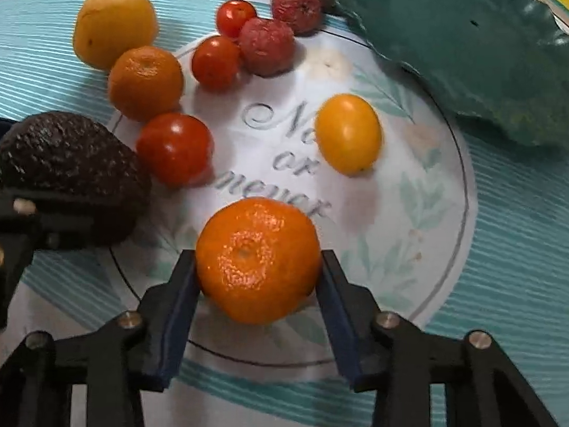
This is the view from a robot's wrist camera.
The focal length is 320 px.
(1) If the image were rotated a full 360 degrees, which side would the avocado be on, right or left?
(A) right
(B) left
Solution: B
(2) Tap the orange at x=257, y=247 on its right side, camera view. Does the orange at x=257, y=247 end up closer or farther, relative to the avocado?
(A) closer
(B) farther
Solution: A
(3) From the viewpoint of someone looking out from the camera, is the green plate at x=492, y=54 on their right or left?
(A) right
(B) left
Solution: A
